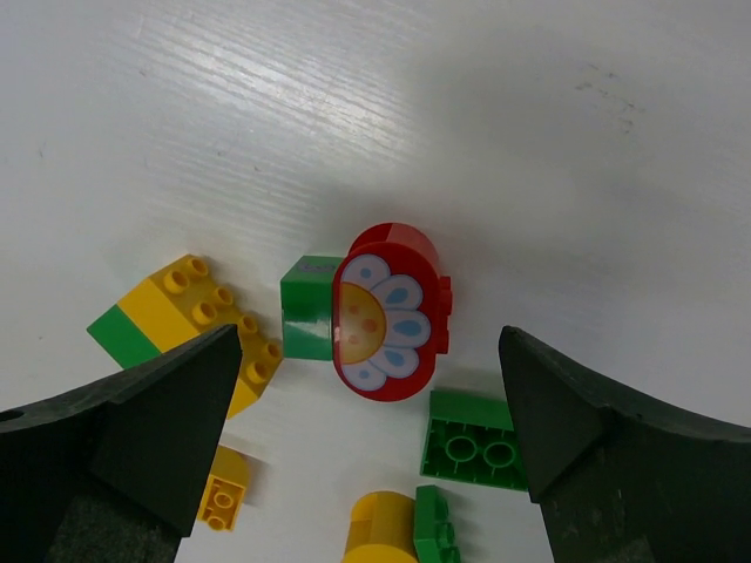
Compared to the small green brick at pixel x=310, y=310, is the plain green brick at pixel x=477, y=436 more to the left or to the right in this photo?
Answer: right
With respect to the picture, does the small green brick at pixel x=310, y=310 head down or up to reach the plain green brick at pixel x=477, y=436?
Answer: down
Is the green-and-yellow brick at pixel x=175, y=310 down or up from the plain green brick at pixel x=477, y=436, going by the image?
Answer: up
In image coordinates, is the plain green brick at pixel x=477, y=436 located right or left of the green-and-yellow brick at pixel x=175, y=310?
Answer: right
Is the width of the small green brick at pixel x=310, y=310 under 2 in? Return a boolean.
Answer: true
